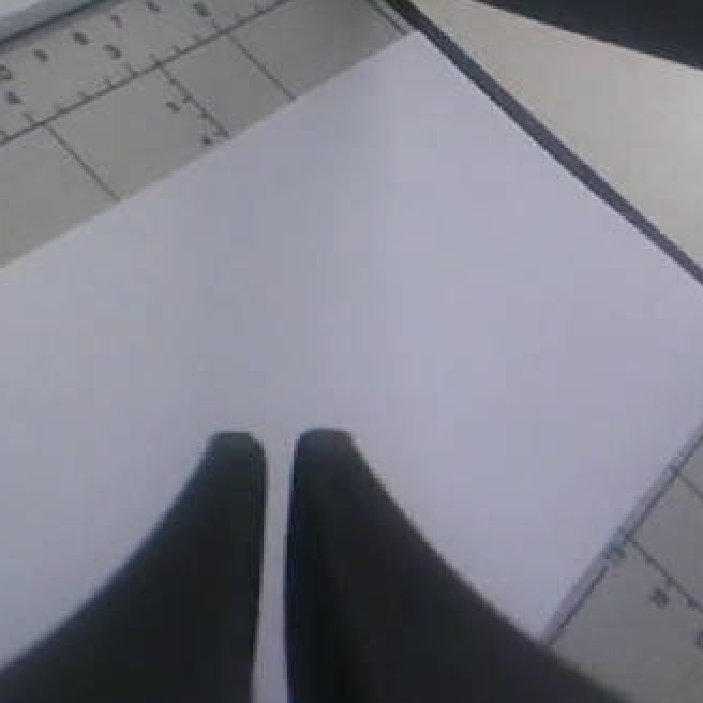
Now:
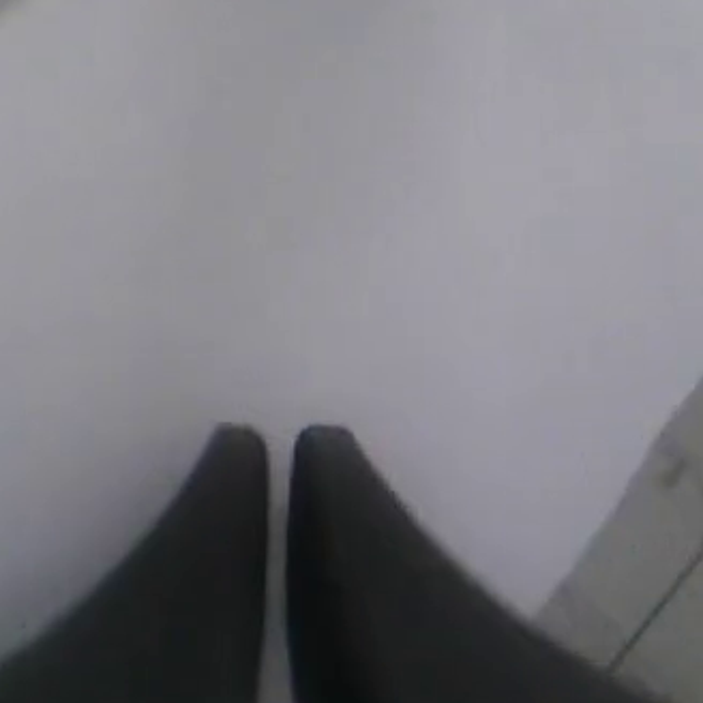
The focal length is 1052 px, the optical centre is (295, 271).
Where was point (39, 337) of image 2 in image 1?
[88, 407]
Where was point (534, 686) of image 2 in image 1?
on the gripper
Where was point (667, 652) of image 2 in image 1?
[577, 648]
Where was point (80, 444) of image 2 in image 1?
[120, 484]
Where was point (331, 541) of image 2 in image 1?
on the gripper
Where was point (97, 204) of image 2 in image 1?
[128, 314]
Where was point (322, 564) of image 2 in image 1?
on the gripper
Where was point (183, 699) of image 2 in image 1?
on the gripper
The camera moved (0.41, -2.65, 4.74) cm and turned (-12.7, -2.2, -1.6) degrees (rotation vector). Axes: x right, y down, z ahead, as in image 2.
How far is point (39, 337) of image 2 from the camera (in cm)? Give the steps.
In image 1: (88, 407)
Lens distortion: small
Without the rotation = (88, 407) rotated by (12.7, 2.2, 1.6) degrees = (130, 167)
Disparity in y = 167 − 337 = -170 px
Pixels from centre = 167 − 271 = -104 px
Depth = (focal length × move down − pixels from centre × move ahead) ÷ disparity = (1052 × (-2.65) − (-104) × 4.74) ÷ (-170) = (-2787.8 − (-492.96)) ÷ (-170) = -2294.84 ÷ (-170) = 13.5 cm
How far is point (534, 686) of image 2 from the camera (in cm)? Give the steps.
In image 1: it moves with the camera, so can't triangulate
Depth ≈ 6.8 cm
